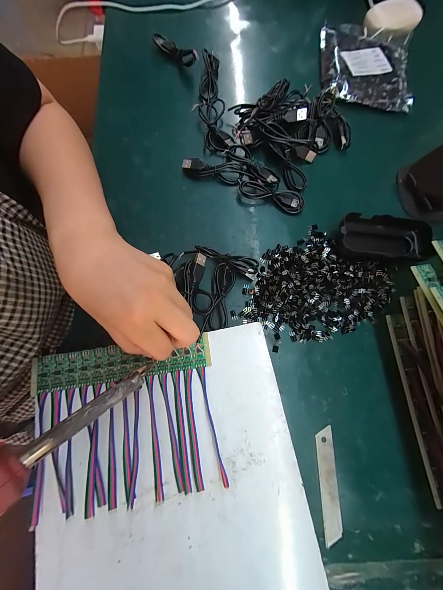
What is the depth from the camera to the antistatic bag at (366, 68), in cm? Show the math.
Edges: (319, 68), (406, 68)
Actual size parallel to the image plane ≈ 13.8 cm
Size in pixels = 406 − 319 = 87 px
Focal length ≈ 220 px
Depth = focal length × actual size / size in pixels = 220 × 13.8 / 87 = 34.9 cm
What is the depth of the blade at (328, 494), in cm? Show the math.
Edges: (323, 428), (334, 544)
Actual size parallel to the image plane ≈ 11.6 cm
Size in pixels = √((334 − 323)² + (544 − 428)²) = 117 px
Depth = focal length × actual size / size in pixels = 220 × 11.6 / 117 = 21.8 cm
